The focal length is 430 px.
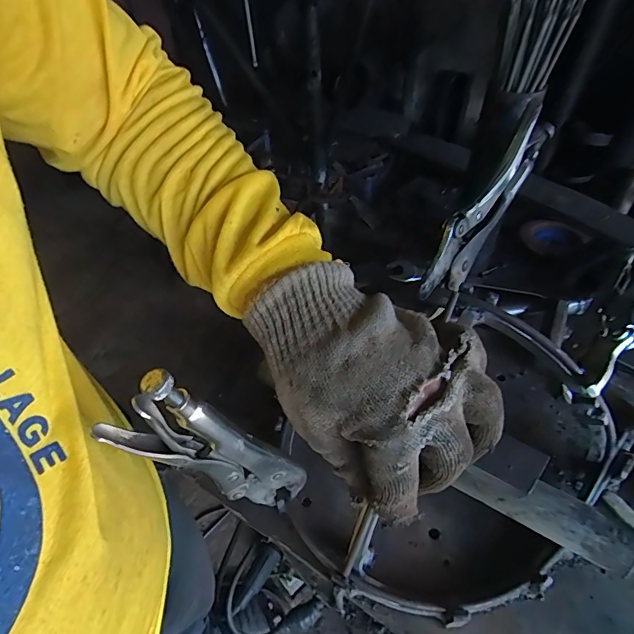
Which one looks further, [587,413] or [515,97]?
[515,97]

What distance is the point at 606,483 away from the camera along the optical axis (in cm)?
32.3

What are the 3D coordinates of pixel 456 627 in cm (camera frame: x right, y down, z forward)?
(9.0, 20.1, 28.2)

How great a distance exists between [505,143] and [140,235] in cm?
125.9

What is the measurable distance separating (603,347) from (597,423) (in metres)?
0.056

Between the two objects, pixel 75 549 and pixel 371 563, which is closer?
pixel 75 549

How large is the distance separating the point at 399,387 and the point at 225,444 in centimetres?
9.9

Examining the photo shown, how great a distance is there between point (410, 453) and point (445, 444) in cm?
1.9

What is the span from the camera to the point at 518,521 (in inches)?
11.77

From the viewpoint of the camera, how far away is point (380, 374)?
21.5 centimetres

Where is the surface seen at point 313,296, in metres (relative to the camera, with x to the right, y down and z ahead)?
(-0.002, -0.011, 0.234)

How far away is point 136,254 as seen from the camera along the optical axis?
1.409 meters

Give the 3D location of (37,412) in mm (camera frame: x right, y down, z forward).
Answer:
(-134, 46, 209)

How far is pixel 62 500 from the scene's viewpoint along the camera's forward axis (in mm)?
207

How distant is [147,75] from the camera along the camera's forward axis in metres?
0.270

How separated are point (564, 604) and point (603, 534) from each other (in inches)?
2.26

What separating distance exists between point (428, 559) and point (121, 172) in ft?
1.105

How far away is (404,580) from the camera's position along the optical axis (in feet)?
0.978

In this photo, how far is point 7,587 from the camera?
18.0 cm

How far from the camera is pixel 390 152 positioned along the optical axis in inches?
74.08

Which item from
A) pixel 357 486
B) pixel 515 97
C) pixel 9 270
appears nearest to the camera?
pixel 9 270

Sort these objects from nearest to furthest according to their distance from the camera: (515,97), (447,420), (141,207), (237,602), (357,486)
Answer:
(447,420) → (357,486) → (141,207) → (515,97) → (237,602)

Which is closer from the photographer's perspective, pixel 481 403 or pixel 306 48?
pixel 481 403
